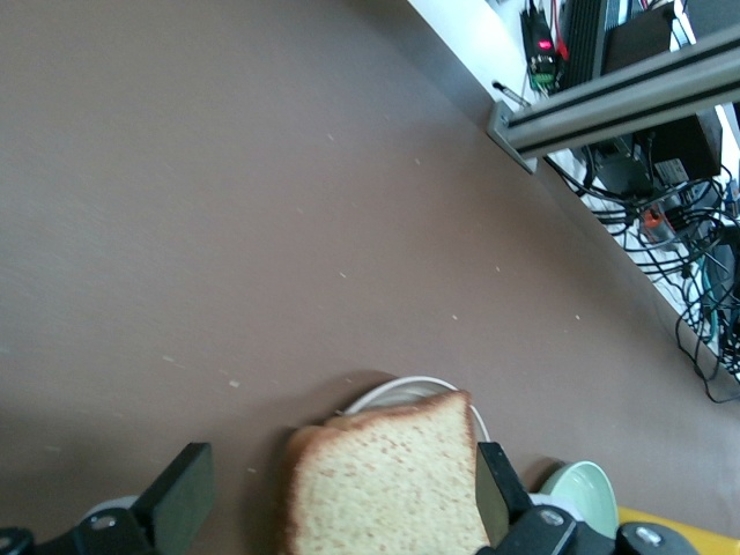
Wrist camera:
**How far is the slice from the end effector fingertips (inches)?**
4.6 inches.

